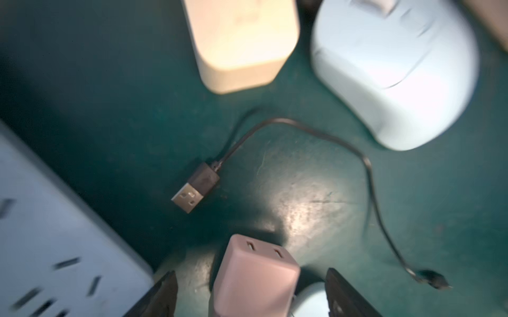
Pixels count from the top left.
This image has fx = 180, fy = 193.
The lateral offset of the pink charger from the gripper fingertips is 0.4cm to the right.
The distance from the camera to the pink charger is 9.1cm.
